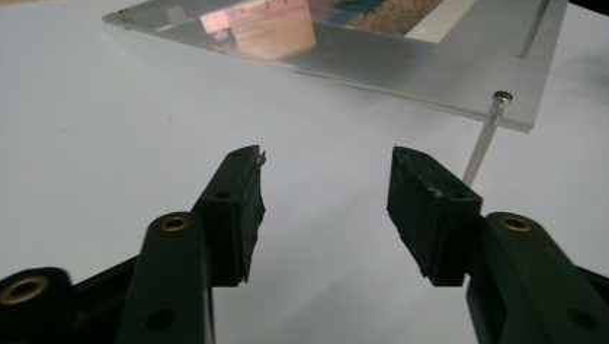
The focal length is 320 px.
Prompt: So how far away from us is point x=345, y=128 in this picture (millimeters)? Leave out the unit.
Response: 228

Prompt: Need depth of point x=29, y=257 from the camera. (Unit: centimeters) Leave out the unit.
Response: 14.8

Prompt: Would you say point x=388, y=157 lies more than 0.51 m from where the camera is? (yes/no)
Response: no

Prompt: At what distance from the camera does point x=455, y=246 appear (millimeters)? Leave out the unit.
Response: 78

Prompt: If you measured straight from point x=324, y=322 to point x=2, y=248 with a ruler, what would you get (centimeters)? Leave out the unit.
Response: 15.6

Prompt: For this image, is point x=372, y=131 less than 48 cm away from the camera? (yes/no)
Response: yes

